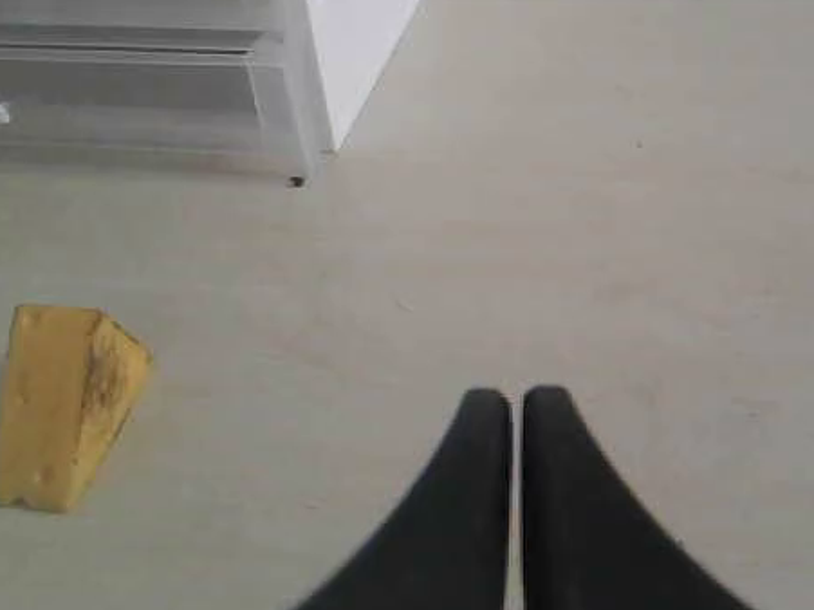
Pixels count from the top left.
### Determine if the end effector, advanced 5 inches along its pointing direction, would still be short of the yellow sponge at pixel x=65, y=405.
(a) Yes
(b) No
(a)

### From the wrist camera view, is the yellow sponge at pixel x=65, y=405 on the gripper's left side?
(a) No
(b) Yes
(b)

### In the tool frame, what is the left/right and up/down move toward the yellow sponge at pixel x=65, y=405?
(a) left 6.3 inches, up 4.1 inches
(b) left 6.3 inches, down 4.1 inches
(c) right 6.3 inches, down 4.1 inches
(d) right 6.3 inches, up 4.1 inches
(b)

